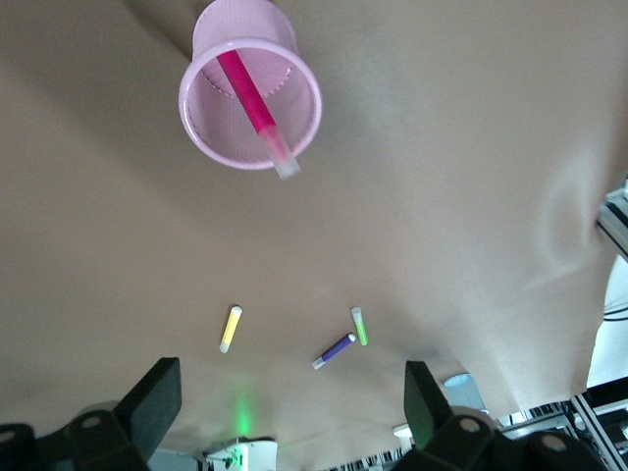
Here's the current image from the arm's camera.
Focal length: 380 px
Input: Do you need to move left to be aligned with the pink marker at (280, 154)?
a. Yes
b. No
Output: a
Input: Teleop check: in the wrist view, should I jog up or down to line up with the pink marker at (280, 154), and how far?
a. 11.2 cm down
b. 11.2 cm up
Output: b
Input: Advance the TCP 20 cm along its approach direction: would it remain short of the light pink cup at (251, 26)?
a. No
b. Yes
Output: a
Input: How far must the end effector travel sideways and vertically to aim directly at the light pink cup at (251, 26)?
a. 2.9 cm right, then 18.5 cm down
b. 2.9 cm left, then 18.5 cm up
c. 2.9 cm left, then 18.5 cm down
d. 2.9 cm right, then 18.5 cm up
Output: b
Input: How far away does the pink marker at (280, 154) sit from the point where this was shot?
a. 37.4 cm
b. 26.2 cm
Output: b
